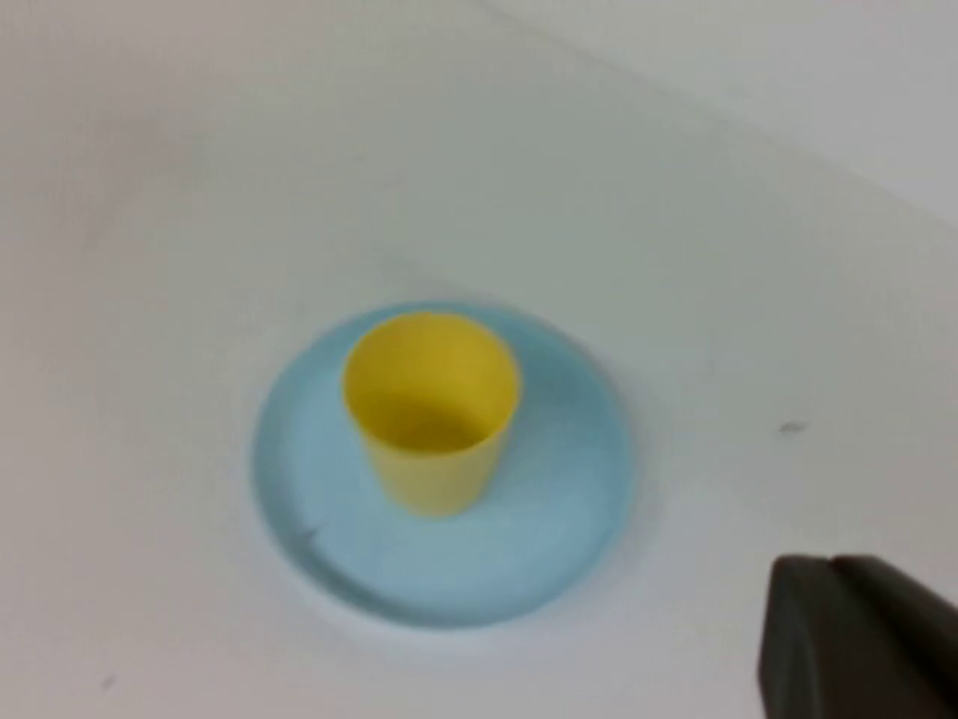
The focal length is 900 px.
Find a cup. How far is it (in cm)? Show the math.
Position in the image: (430, 378)
Edges: (401, 315), (479, 493)
Apparent size = √((479 - 401)² + (493 - 315)²) = 194 px
Physical size ≈ 9.2 cm
Distance from the camera = focal length × physical size / apparent size = 900 × 9.2 / 194 = 42.7 cm
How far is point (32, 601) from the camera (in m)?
0.416
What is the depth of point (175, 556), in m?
0.428
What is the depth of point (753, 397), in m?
0.487
